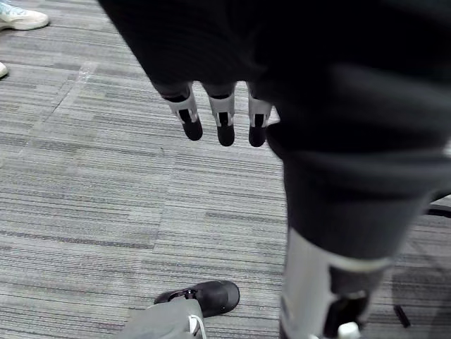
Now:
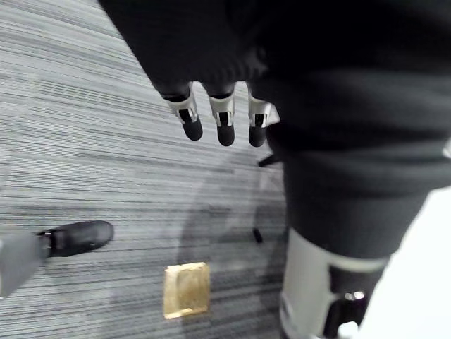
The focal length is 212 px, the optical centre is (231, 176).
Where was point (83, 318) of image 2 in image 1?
out of view
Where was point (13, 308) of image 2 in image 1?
out of view
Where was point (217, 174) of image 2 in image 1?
hidden
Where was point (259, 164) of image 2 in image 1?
hidden
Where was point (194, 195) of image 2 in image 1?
hidden
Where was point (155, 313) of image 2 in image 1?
out of view
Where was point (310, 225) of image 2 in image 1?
on the gripper
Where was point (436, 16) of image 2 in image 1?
on the gripper
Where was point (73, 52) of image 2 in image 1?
hidden
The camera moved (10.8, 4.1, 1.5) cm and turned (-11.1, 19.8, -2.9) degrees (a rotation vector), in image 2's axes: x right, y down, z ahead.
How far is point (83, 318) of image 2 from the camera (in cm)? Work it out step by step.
Match in image 1: out of view, so can't triangulate
Depth by eye: about 46.5 cm
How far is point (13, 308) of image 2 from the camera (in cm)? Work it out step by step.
Match in image 1: out of view, so can't triangulate
Depth by eye: about 42.5 cm
